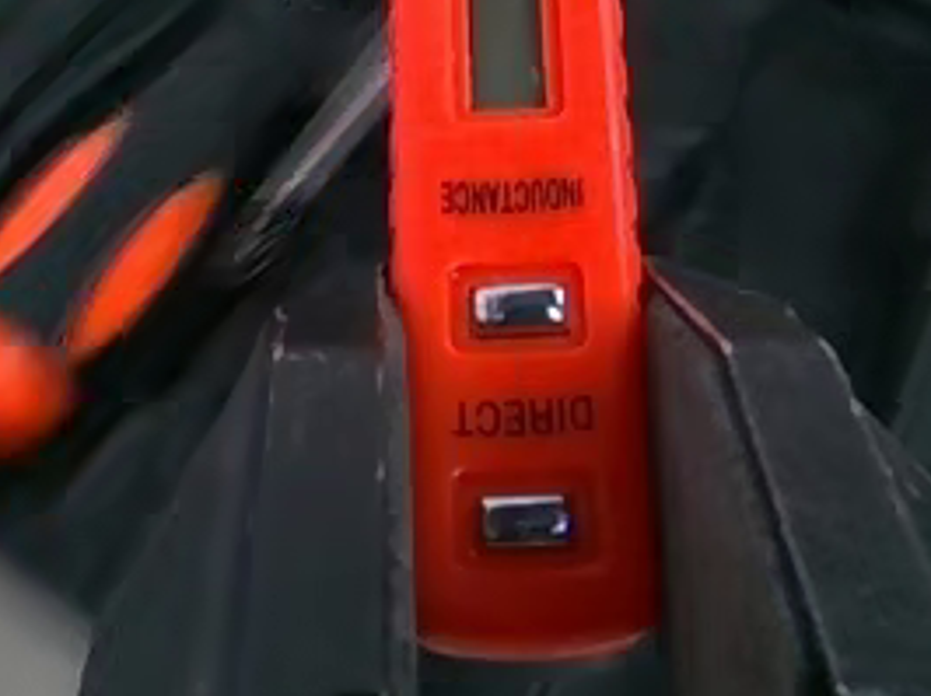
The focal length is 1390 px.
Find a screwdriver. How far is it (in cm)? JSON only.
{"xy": [488, 26], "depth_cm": 9.9}
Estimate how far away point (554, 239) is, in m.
0.094
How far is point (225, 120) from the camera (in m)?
0.201
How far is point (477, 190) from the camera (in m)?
0.095
